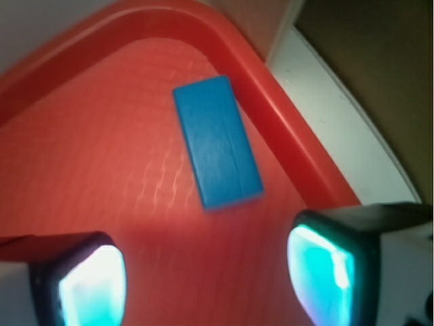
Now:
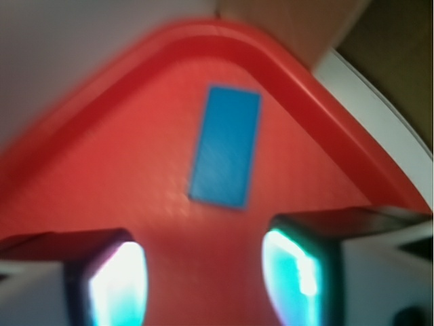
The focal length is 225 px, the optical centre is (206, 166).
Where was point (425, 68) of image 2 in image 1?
[395, 65]
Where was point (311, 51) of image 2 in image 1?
[265, 36]
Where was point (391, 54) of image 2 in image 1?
[362, 47]
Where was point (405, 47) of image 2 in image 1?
[376, 39]
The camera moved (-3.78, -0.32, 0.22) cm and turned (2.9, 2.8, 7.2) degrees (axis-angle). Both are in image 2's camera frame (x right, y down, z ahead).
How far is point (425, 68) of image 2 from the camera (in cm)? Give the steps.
Same point in image 1: (395, 65)
Lens distortion: too large to triangulate
Estimated depth ≈ 10.8 cm
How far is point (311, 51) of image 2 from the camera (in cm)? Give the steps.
Same point in image 1: (265, 36)
Lens distortion: too large to triangulate
Estimated depth ≈ 11.1 cm
